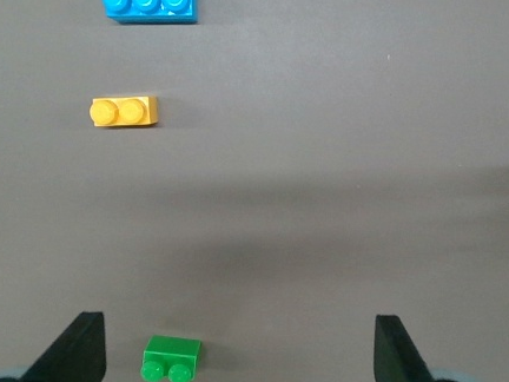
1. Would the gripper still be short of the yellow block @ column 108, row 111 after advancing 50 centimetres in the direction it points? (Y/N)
N
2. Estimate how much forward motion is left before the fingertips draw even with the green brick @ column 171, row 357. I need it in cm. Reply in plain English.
Along where the gripper points, the separation between its tips and the green brick @ column 171, row 357 is 35.3 centimetres.
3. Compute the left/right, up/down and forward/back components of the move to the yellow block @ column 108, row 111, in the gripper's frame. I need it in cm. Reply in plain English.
In the tool frame, the offset from the fingertips to the yellow block @ column 108, row 111 is 16.4 centimetres left, 7.6 centimetres up and 33.2 centimetres forward.
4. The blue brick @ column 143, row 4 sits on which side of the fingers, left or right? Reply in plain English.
For alignment with the blue brick @ column 143, row 4, the direction of travel is left.
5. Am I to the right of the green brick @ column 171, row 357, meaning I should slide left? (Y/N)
Y
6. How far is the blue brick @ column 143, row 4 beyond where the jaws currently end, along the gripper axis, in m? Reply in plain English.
The approach-axis offset between the TCP and the blue brick @ column 143, row 4 is 0.333 metres.
